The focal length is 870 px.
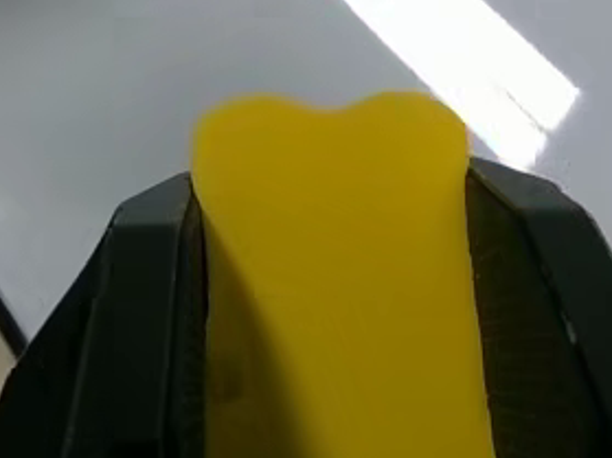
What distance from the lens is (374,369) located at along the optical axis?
8.9 cm

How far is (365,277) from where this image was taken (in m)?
0.093

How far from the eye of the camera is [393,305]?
0.302 ft

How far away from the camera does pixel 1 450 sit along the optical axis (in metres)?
0.063

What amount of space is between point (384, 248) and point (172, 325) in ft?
0.101

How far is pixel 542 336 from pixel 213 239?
3.6cm

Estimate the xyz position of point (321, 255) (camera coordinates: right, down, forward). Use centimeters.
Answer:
(0.1, 0.3, 9.3)

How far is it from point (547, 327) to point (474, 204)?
0.023 metres

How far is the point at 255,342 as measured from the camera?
0.297 ft

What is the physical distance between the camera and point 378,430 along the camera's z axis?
0.087 meters

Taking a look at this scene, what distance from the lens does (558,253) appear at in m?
0.078

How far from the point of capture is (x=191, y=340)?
0.079 m

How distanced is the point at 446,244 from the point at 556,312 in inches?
0.95

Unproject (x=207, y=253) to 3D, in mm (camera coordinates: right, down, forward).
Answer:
(-11, 2, 94)

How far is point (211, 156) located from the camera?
96mm

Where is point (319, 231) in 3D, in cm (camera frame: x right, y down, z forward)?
(0.1, 0.0, 9.4)

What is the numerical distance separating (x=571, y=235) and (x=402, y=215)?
0.021 m
